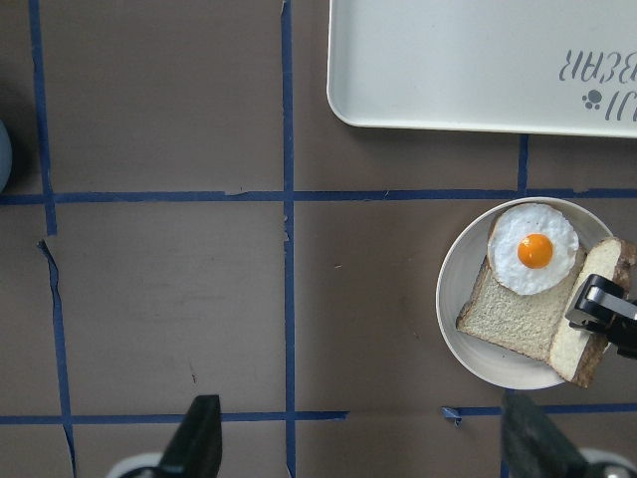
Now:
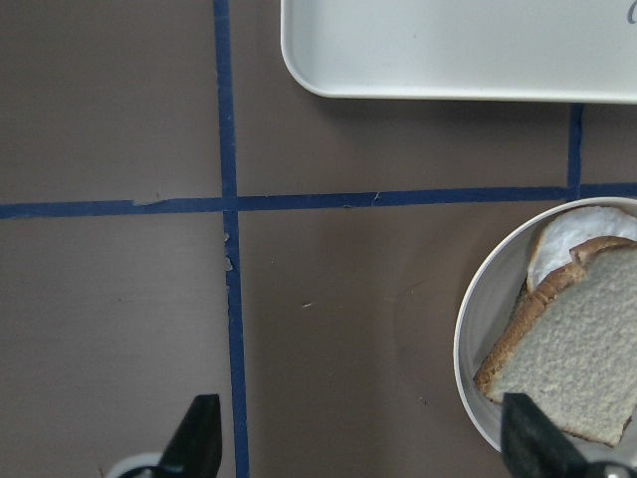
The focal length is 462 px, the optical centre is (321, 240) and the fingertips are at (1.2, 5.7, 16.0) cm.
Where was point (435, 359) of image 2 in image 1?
[424, 306]
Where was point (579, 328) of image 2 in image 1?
[520, 283]
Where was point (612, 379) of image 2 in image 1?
[542, 316]
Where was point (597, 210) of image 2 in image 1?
[534, 206]
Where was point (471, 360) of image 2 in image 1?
[448, 307]
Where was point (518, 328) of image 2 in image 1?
[481, 285]
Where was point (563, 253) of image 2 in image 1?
[510, 234]
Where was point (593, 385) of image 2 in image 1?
[528, 319]
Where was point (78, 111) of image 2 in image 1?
[189, 131]
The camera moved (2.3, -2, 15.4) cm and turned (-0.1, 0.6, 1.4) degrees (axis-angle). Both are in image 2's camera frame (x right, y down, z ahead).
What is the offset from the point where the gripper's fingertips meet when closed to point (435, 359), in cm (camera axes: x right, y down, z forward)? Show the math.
Same point in image 1: (424, 306)
Lens distortion: small
Corrected for the turn = (424, 306) rotated by (0.1, -0.6, -1.4) degrees = (420, 303)
Parallax in y = 303 - 359 = -56 px
Pixels from centre = 303 - 240 = 63 px
Depth = (focal length * move down - pixels from centre * move ahead) / parallax = (462 * (-2) - 63 * 15.4) / (-56) = (-924 - 970.2) / (-56) = -1894.2 / (-56) = 33.8 cm
Right of the camera = (x - centre x) * depth / focal length = (435 - 321) * 33.8 / 462 = 8.3 cm
Down from the camera = (y - centre y) * depth / focal length = (359 - 240) * 33.8 / 462 = 8.7 cm
Offset = (right, down, depth) - fingertips = (8.3, 8.7, 33.8) - (1.2, 5.7, 16.0) = (7.1, 3.0, 17.8) cm
Is that point where the fingertips would close? no
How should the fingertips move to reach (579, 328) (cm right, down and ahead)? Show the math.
Same point in image 1: (520, 283)
Lens distortion: small
Corrected for the turn = (520, 283) rotated by (0.1, -0.6, -1.4) degrees = (515, 277)
Parallax in x = 515 - 579 = -64 px
Pixels from centre = 515 - 321 = 194 px
Depth = (focal length * move right - pixels from centre * move ahead) / parallax = (462 * 2.3 - 194 * 15.4) / (-64) = (1062.6 - 2987.6) / (-64) = -1925 / (-64) = 30.1 cm
Right of the camera = (x - centre x) * depth / focal length = (579 - 321) * 30.1 / 462 = 16.8 cm
Down from the camera = (y - centre y) * depth / focal length = (328 - 240) * 30.1 / 462 = 5.7 cm
Offset = (right, down, depth) - fingertips = (16.8, 5.7, 30.1) - (1.2, 5.7, 16.0) = (15.6, 0.0, 14.1) cm
Is that point where the fingertips would close? no
